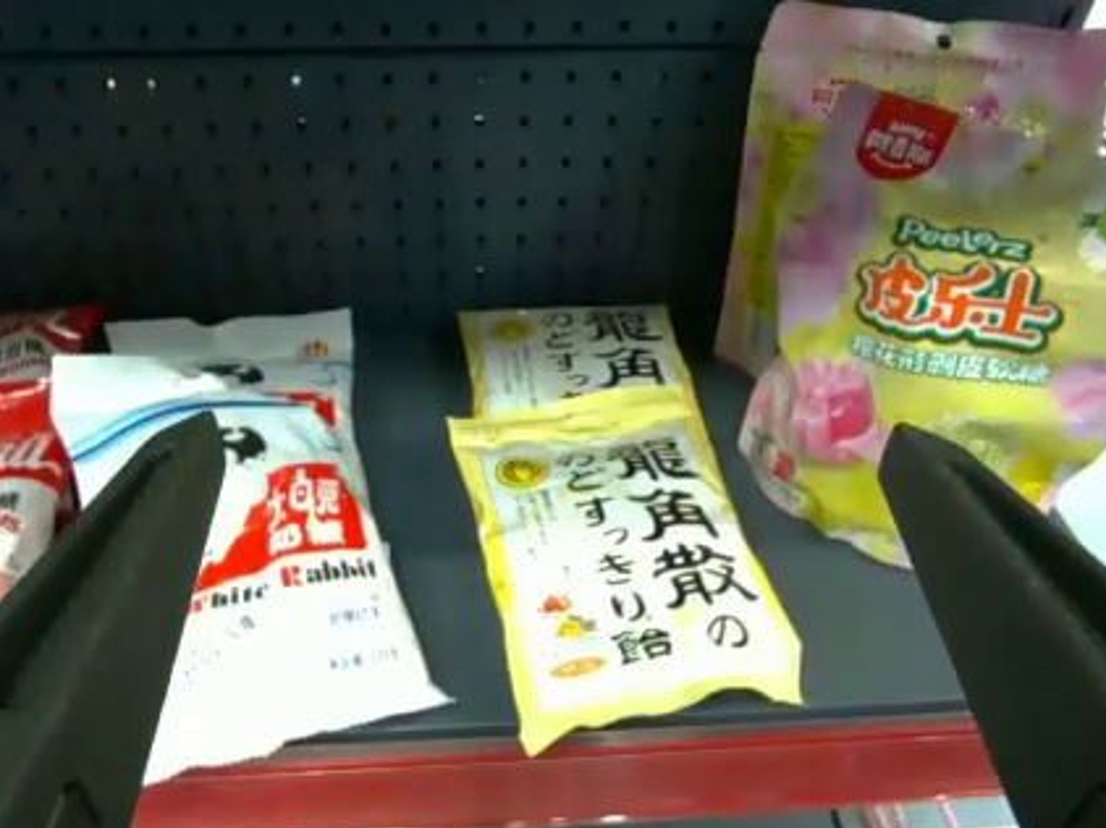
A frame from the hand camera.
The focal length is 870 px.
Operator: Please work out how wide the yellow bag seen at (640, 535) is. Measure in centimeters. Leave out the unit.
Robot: 11.0
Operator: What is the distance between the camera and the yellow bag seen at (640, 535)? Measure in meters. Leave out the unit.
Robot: 0.372
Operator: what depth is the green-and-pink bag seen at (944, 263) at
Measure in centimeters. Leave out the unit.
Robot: 32.6
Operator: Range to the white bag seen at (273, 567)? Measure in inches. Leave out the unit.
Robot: 13.0
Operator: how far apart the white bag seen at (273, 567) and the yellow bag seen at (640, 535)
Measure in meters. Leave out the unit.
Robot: 0.153
